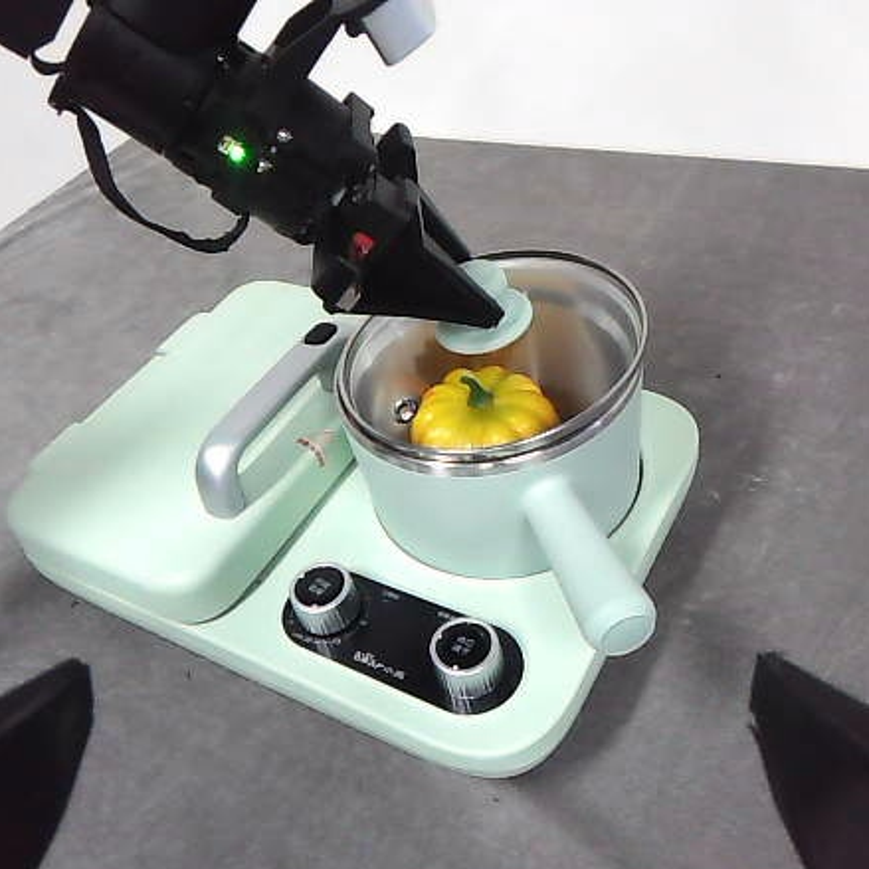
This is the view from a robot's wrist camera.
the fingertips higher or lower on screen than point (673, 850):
higher
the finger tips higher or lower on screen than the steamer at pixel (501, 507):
lower
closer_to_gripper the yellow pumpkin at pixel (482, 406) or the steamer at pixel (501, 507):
the steamer
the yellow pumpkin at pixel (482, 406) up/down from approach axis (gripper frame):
6.8 cm down
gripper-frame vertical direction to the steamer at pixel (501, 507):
down
